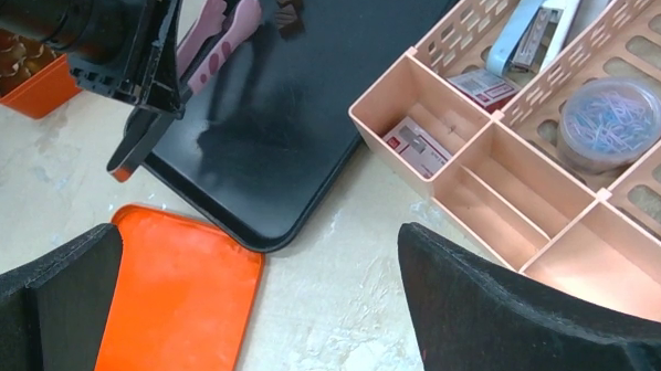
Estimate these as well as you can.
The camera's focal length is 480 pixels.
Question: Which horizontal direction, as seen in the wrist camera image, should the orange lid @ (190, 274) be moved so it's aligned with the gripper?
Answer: right

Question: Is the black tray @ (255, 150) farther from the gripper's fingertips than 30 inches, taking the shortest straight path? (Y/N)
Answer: N.

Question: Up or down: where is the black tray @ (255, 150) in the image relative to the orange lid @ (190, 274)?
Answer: up

